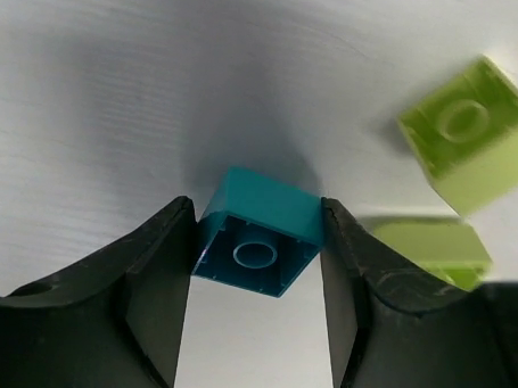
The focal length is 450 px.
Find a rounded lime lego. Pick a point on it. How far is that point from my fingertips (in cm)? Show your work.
Where the fingertips would meet: at (257, 208), depth: about 14.9 cm
Rounded lime lego: at (478, 137), depth: about 11.6 cm
Ahead = object depth - fingertip depth = 11.6 - 14.9 = -3.3 cm
Right of the fingertips: about 5.9 cm
Down from the fingertips: about -2.2 cm
Distance = sqrt(ahead^2 + right^2 + down^2) = sqrt((-3.3)^2 + 5.9^2 + (-2.2)^2) = 7.1 cm
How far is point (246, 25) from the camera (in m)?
0.116
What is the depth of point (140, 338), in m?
0.085
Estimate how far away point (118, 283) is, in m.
0.078
